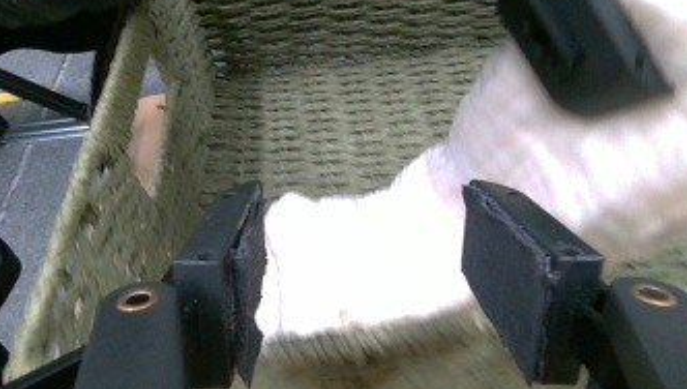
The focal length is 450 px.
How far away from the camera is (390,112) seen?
0.313 metres

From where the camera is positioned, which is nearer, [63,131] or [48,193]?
[48,193]

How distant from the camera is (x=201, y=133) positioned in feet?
0.946

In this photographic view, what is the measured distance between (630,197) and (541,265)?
0.268 ft

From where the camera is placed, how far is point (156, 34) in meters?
0.225

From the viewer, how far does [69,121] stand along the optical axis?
1.232 meters

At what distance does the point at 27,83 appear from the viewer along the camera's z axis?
115.3 centimetres

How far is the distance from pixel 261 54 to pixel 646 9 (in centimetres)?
26.1

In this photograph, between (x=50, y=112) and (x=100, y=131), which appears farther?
(x=50, y=112)

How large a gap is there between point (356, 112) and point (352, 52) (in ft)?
0.185

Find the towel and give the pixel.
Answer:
[365, 255]

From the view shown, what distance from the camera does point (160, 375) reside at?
0.054m

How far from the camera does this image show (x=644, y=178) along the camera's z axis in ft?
0.431

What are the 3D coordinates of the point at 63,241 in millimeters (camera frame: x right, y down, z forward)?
(-89, 15, 139)

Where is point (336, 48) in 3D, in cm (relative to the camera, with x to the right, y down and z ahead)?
(-0.6, -11.0, 33.6)

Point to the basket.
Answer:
(334,112)

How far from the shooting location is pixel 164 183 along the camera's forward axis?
0.219m

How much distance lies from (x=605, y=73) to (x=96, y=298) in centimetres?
17.3

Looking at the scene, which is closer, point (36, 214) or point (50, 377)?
point (50, 377)
